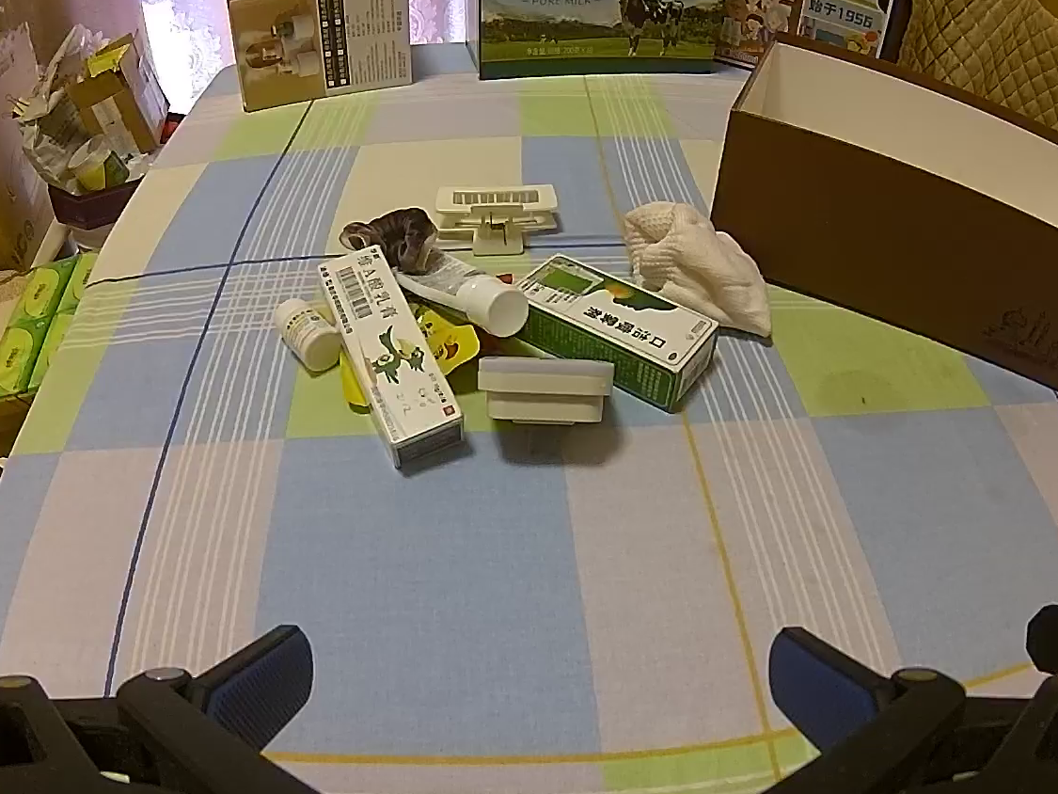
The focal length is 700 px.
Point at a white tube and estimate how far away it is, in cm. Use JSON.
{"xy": [448, 281], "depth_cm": 40.1}
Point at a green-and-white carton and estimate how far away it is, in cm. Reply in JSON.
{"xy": [656, 345], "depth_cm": 36.9}
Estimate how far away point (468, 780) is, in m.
0.254
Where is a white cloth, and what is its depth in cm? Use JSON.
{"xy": [683, 261], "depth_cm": 39.8}
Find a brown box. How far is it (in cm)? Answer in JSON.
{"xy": [881, 192], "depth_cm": 37.4}
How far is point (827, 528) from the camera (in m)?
0.333
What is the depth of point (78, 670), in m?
0.266
